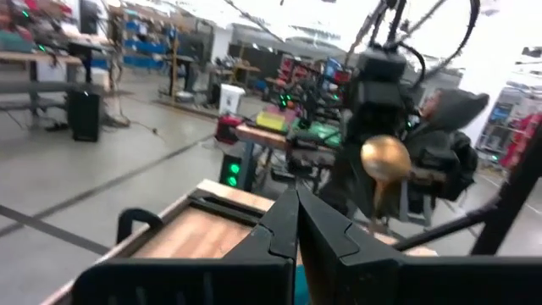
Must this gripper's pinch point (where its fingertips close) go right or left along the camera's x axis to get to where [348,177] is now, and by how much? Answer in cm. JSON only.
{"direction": "right", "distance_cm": 7.4}

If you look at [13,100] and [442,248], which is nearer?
[442,248]

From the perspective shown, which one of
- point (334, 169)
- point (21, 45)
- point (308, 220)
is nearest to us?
point (308, 220)

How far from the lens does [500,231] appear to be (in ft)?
1.96

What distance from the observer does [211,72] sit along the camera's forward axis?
5.38 meters

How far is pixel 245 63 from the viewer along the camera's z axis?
5.23m

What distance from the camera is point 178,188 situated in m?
2.61

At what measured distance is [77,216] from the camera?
75.98 inches

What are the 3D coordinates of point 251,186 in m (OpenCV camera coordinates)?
(-0.183, 0.283, 2.424)

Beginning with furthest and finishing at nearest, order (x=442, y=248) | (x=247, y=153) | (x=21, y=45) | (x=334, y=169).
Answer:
(x=21, y=45)
(x=442, y=248)
(x=247, y=153)
(x=334, y=169)

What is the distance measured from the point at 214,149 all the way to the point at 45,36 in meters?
2.36

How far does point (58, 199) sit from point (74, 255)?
0.69 metres

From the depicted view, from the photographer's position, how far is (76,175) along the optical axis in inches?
95.79

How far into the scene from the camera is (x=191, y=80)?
5.47m

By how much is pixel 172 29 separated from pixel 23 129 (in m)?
3.13

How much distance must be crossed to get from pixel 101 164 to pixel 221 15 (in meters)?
3.64

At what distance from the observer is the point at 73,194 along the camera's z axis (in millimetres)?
2168

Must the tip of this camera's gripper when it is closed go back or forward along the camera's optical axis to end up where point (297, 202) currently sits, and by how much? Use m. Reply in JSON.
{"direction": "back", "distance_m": 0.018}

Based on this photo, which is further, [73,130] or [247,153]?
[73,130]

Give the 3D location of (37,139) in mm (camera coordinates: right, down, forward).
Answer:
(-2525, -164, 2915)

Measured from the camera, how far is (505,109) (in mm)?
4680

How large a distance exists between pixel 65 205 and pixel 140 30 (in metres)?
4.29

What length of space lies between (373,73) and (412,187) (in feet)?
0.47

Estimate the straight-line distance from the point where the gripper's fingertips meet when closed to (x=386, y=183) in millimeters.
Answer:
191

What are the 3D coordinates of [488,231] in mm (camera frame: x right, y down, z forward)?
(483, 173, 608)

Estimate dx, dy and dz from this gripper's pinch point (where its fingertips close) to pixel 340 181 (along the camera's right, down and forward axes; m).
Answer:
(0.067, 0.012, 0.204)

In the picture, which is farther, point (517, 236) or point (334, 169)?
point (517, 236)
